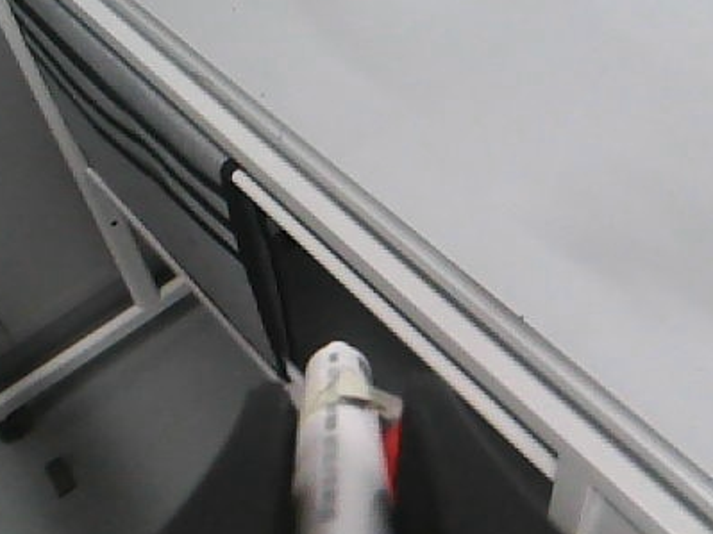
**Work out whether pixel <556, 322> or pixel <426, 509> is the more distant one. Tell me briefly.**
My answer is pixel <556, 322>.

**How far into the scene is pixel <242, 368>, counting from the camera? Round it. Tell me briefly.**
Around 135 cm.

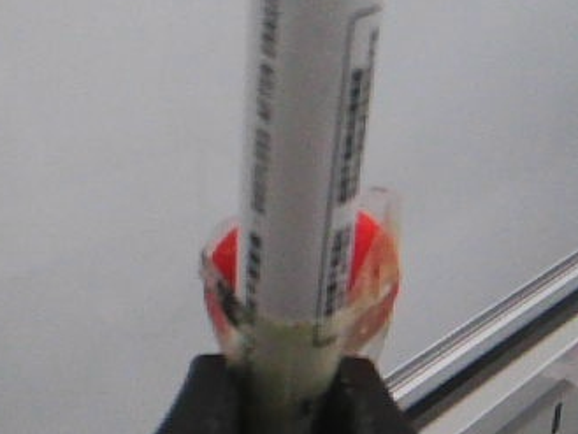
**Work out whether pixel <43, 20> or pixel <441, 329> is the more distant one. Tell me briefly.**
My answer is pixel <441, 329>.

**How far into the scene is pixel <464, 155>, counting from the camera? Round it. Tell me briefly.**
Around 34 cm.

